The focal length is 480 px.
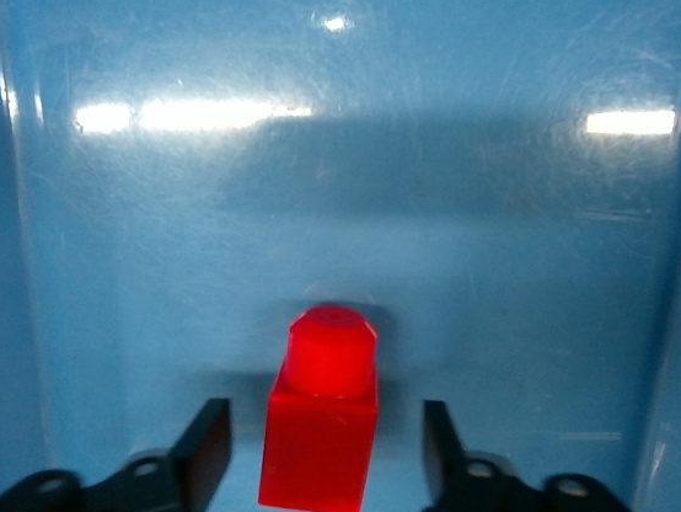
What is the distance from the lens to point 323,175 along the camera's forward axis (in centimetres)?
14.8

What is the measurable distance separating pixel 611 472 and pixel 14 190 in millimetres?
223

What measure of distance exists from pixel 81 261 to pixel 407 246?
106mm

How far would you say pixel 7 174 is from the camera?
150 mm

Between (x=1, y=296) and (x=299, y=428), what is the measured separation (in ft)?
0.34

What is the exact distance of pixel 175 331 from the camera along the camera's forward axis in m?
0.16

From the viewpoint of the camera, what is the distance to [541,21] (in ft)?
0.44

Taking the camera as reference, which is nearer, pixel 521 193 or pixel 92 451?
pixel 521 193

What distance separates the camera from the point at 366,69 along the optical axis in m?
0.14

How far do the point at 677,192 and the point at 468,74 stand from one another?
0.08 metres

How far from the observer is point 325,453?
13.4 cm

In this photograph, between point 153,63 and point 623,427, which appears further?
point 623,427

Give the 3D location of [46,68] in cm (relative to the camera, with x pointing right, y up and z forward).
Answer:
(-8.7, 5.6, 14.4)

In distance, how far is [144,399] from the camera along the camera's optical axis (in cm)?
16.8

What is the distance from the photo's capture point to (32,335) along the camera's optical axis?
0.16 m

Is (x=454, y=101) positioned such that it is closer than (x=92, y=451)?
Yes

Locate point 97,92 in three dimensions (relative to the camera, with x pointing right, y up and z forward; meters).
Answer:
(-0.073, 0.049, 0.145)
